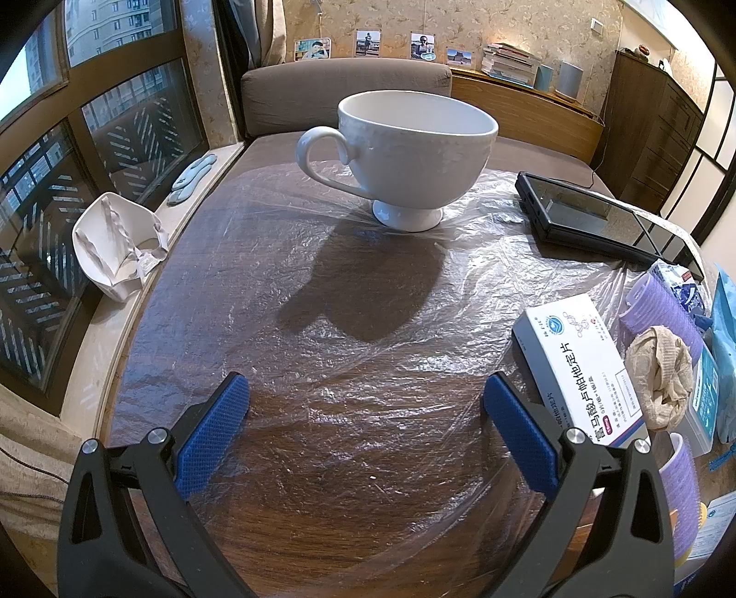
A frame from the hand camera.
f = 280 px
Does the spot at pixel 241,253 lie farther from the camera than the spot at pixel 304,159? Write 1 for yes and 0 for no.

1

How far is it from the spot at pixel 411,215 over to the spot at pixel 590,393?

137mm

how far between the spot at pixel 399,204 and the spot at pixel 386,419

105mm

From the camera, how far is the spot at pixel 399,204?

143mm

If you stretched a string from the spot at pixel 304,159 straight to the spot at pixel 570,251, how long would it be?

186mm

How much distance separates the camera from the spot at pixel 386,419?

108mm

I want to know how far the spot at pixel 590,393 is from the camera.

93mm

